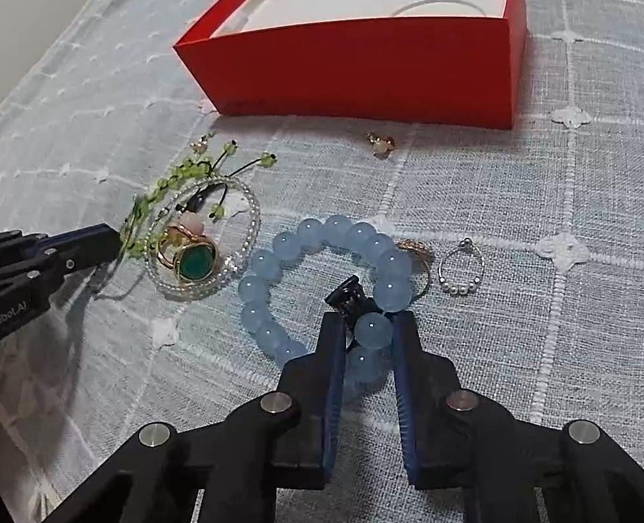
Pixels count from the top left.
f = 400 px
The depth at pixel 402,212 is 15.7cm.
In this photo, of pixel 544,65 and pixel 540,457, the more distant one is pixel 544,65.
Seen from the camera, pixel 211,362 lies at a depth of 15.4cm.
The depth of pixel 95,496 is 5.5cm.
Pixel 133,397 lies at roughly 15.9cm from the camera.
